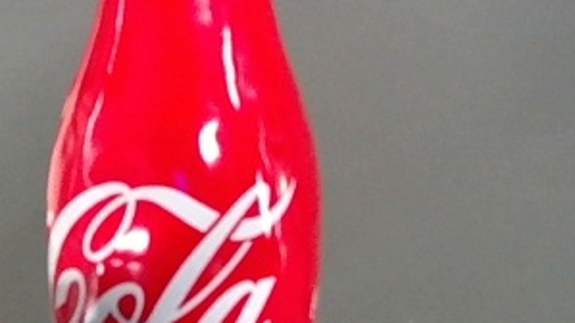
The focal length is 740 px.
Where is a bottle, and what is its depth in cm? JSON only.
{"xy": [183, 175], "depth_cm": 11.4}
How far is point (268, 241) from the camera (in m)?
0.12
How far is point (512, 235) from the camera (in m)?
0.55
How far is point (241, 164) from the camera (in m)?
0.12
